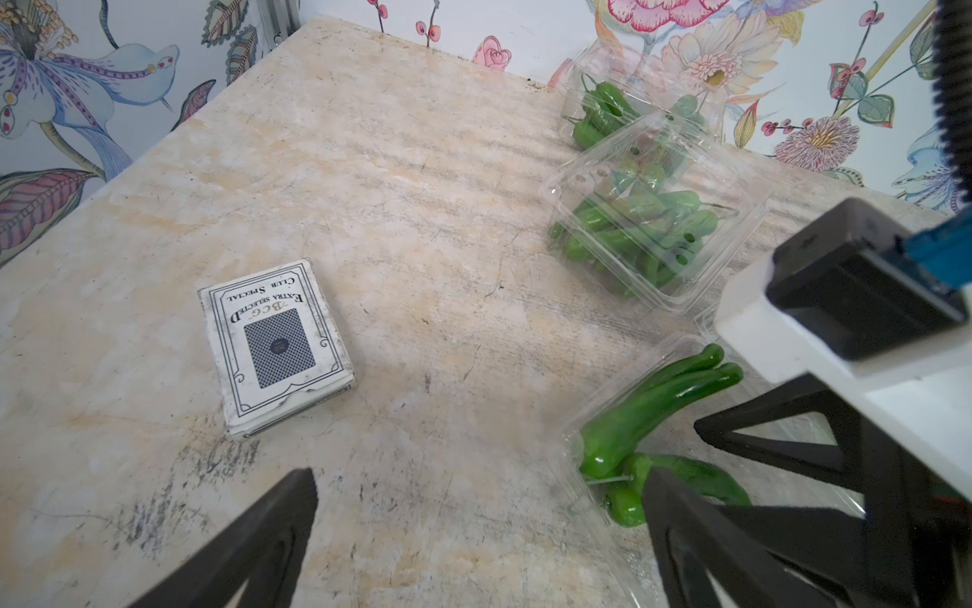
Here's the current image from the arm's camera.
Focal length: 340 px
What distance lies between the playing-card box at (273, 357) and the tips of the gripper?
Around 15.3 cm to the playing-card box at (273, 357).
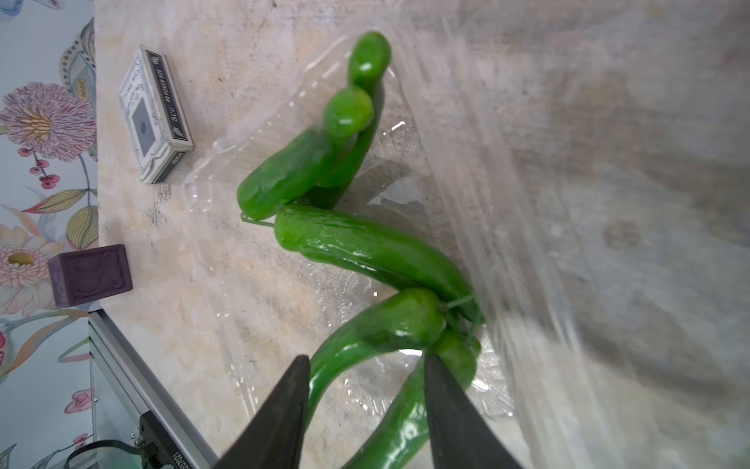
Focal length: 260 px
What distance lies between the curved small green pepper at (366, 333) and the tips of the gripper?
Around 1.4 cm to the curved small green pepper at (366, 333).
